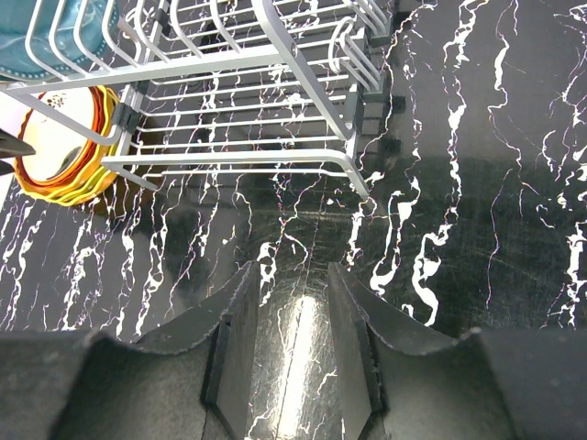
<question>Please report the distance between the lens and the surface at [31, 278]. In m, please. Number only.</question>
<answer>0.550</answer>
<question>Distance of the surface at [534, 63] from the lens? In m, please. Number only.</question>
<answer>0.350</answer>
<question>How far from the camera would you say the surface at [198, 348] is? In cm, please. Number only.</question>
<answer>6.4</answer>
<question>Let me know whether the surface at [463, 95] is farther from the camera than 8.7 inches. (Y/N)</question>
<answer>Y</answer>
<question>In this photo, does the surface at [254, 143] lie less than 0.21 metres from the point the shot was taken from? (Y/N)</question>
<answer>N</answer>
